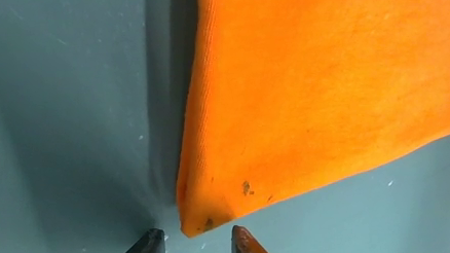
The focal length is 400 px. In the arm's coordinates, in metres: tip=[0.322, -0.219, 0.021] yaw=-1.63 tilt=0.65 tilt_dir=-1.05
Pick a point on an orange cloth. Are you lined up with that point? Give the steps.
Orange cloth: at (346, 52)
Spot straight below the gripper: (185, 226)
Offset right in the picture ≈ 0.057 m
Offset up in the picture ≈ 0.060 m
Picture right, in the arm's axes = (cos(yaw), sin(yaw)) = (cos(-1.63), sin(-1.63)) = (-0.059, -0.998)
Picture up, in the arm's axes = (-sin(yaw), cos(yaw)) = (0.998, -0.059)
Move = offset right × picture right + offset up × picture up = 0.057 × (-0.059, -0.998) + 0.060 × (0.998, -0.059) = (0.057, -0.060) m
Target = tip + move = (0.322, -0.219) + (0.057, -0.060) = (0.379, -0.279) m
Distance to move = √(0.057² + (-0.060)²) = 0.083 m
Lined up (within 0.02 m)? 0.083 ≥ 0.02, so no
